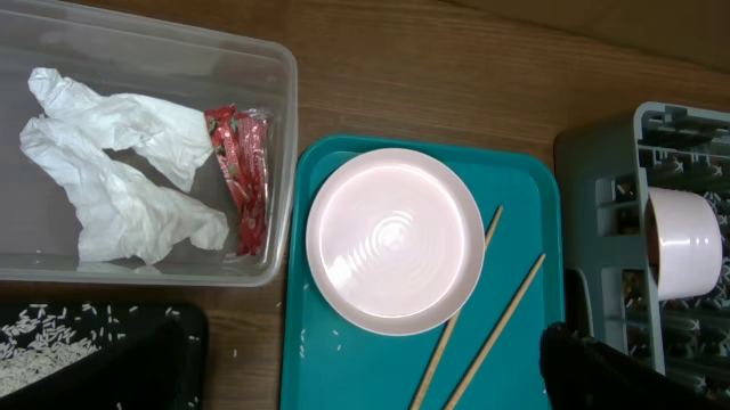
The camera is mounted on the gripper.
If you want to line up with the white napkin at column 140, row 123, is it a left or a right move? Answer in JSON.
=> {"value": "left"}
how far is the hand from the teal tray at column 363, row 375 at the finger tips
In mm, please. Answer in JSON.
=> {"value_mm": 296}
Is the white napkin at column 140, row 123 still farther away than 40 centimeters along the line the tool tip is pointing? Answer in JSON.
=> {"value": false}
